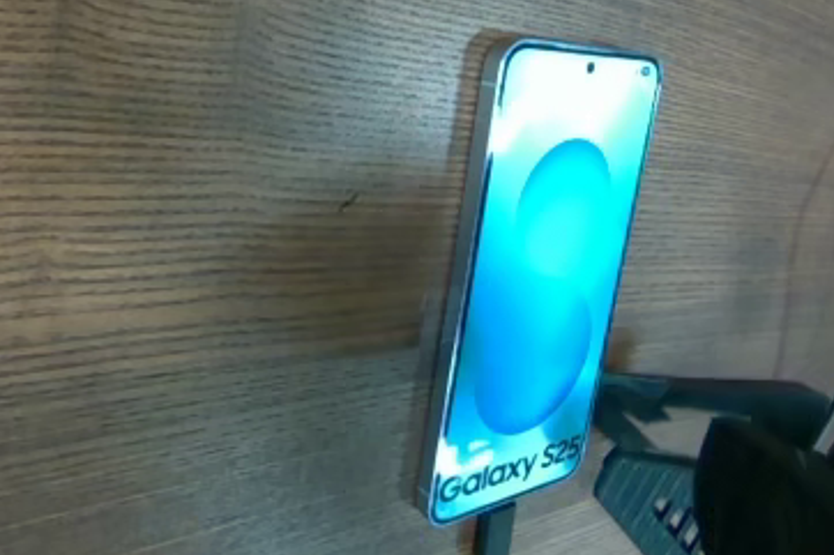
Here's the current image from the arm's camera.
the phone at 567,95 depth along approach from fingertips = 5.0 inches
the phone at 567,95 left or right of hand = right
